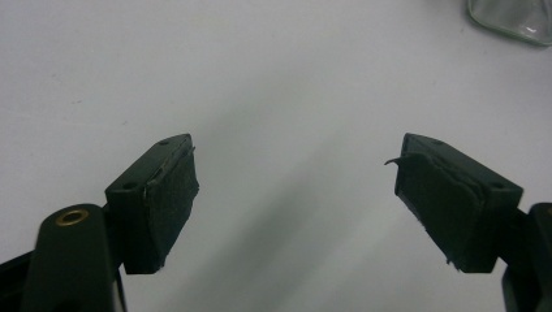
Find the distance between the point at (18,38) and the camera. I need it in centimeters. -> 17.3 cm.
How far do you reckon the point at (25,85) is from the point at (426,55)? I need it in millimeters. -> 257 mm.
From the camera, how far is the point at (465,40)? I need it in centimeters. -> 20.8 cm.
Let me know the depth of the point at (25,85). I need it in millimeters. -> 163 mm.
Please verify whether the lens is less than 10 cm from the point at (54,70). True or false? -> False.
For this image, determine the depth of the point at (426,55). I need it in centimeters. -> 20.0 cm.
